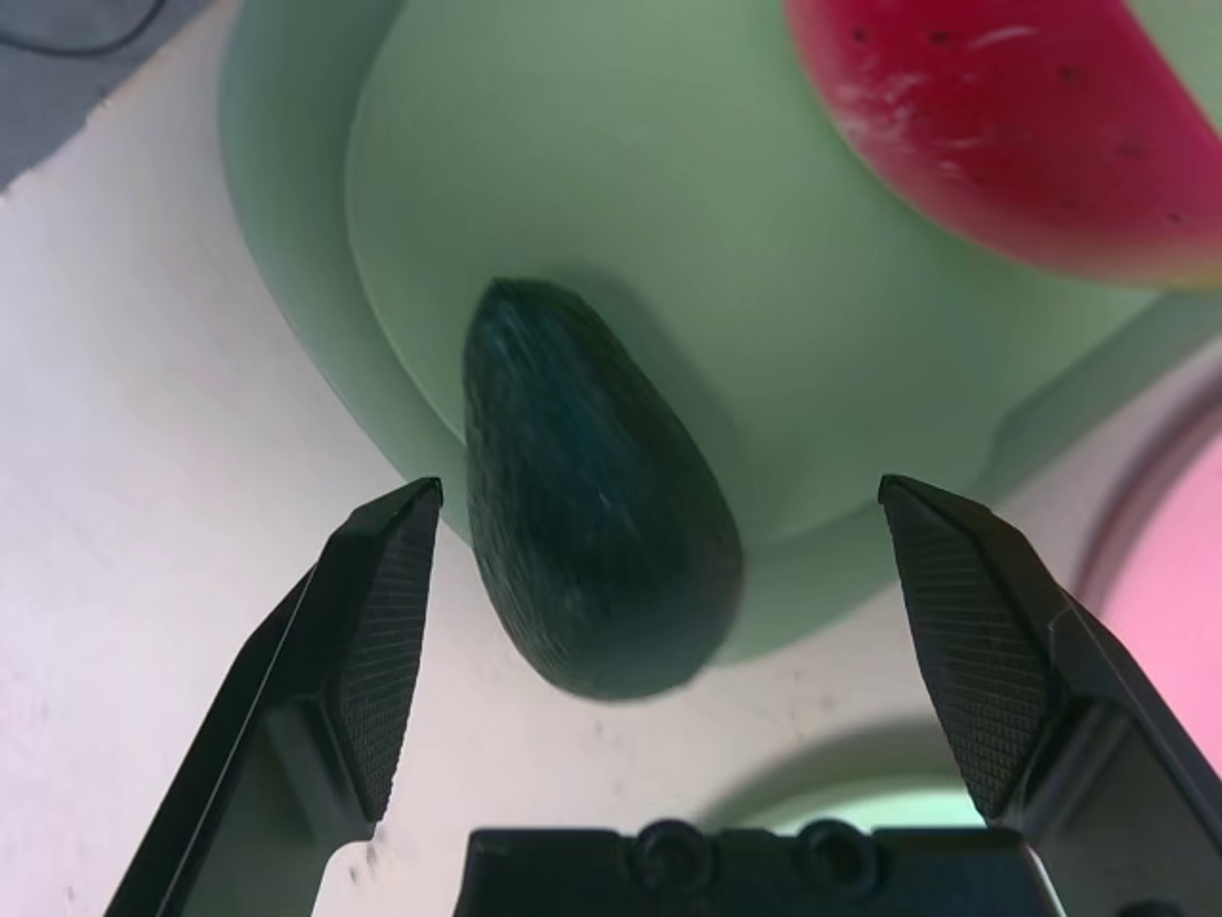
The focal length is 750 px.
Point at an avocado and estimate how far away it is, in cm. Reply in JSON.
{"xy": [594, 547], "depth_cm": 13.9}
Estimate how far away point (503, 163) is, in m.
0.176
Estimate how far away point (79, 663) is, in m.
0.196
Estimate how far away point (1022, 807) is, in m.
0.084
